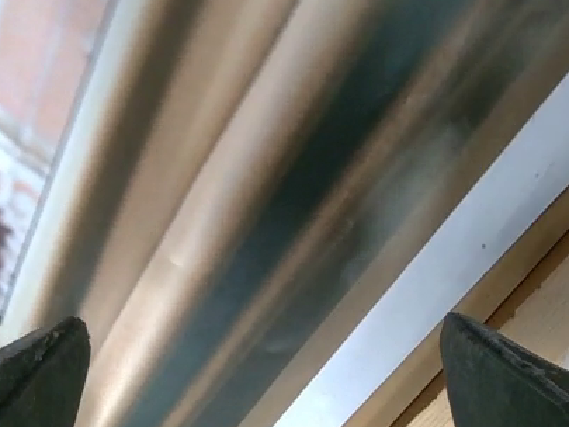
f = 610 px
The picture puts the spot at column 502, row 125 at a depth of 0.15 m.
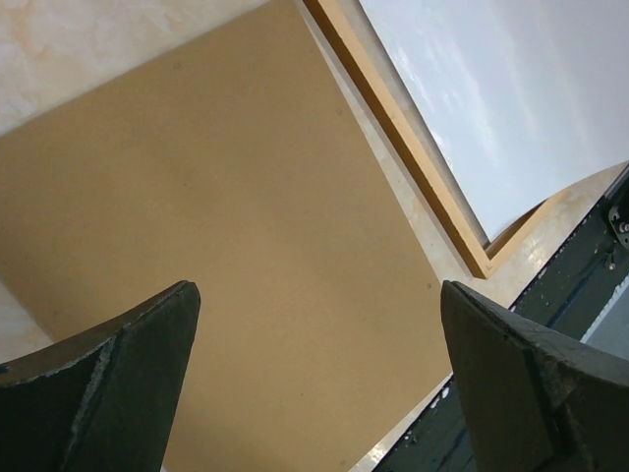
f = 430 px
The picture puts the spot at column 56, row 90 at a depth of 0.30 m.
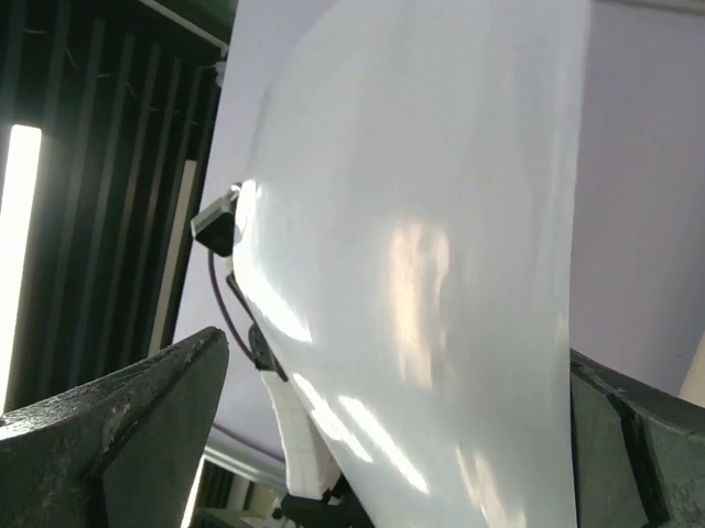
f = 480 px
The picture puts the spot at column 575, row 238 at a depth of 0.76 m.
